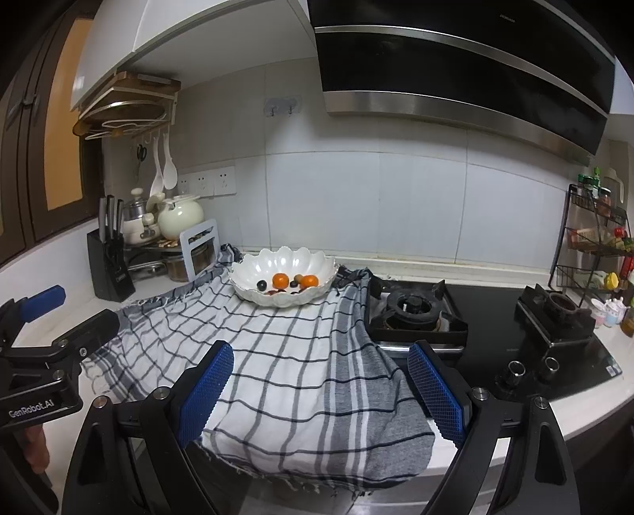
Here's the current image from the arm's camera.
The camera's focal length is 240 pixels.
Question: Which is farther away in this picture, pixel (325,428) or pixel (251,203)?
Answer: pixel (251,203)

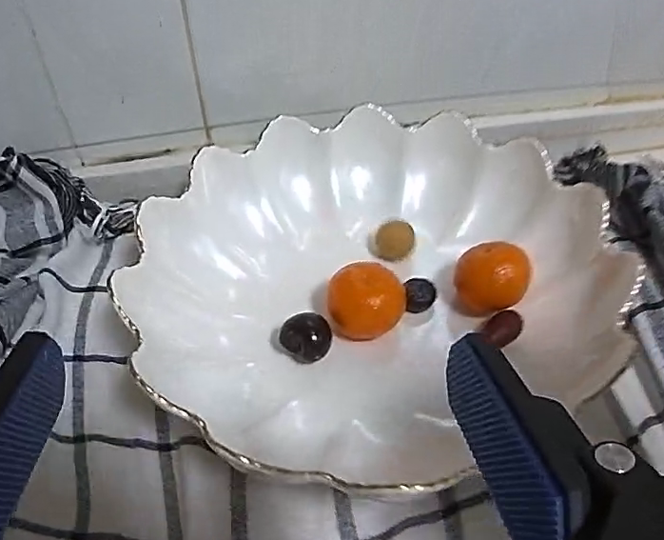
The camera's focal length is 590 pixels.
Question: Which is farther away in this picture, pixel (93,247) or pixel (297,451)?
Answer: pixel (93,247)

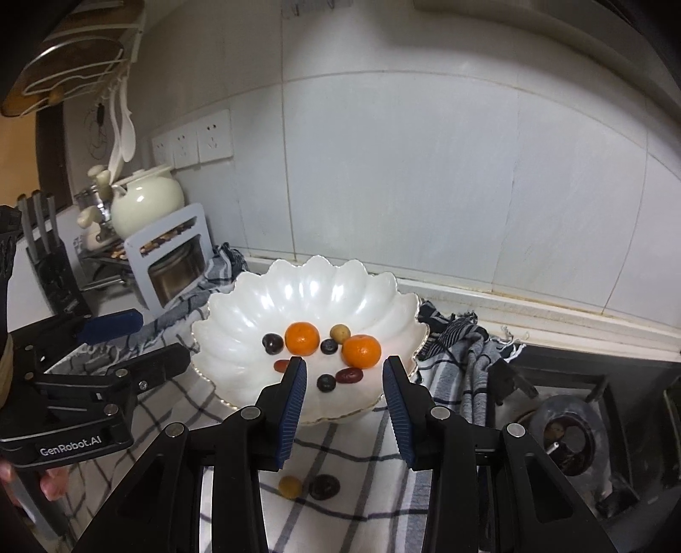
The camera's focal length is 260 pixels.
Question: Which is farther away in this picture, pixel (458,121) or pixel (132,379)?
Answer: pixel (458,121)

